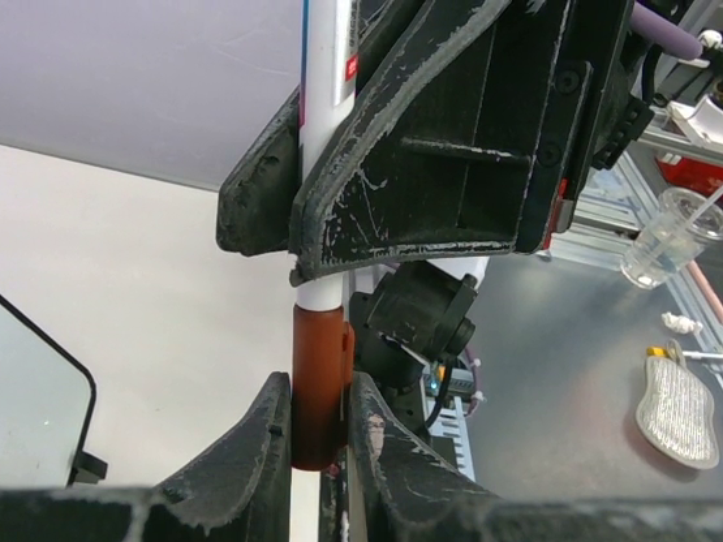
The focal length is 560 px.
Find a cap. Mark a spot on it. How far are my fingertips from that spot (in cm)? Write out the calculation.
Where the fingertips would meet: at (320, 385), depth ≈ 14.9 cm
Cap: at (319, 353), depth ≈ 12.1 cm
Ahead = object depth - fingertip depth = 12.1 - 14.9 = -2.8 cm
Right of the fingertips ≈ 0.0 cm
Down from the fingertips ≈ -1.0 cm
Total distance = √(ahead² + right² + down²) = √((-2.8)² + 0.0² + (-1.0)²) = 3.0 cm
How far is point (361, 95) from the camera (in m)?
0.107
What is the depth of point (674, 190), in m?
0.761
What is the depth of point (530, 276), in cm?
75.4
